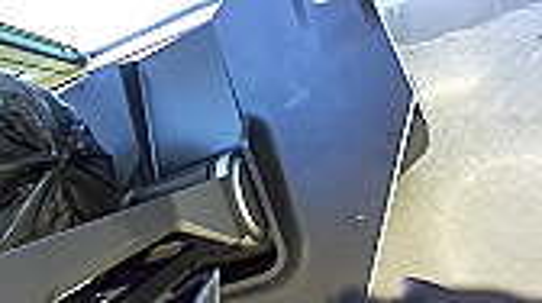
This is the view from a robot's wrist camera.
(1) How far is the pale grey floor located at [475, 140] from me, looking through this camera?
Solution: 0.599 m.
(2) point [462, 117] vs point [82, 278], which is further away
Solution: It's point [462, 117].
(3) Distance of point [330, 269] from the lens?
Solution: Its depth is about 0.363 m.
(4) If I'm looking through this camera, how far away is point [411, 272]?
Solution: The camera is 0.633 m from point [411, 272].
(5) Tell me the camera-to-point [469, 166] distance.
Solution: Around 0.602 m.
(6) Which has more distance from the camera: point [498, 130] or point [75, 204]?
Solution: Farther: point [498, 130]
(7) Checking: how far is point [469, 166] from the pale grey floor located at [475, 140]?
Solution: They're about 0.055 m apart.
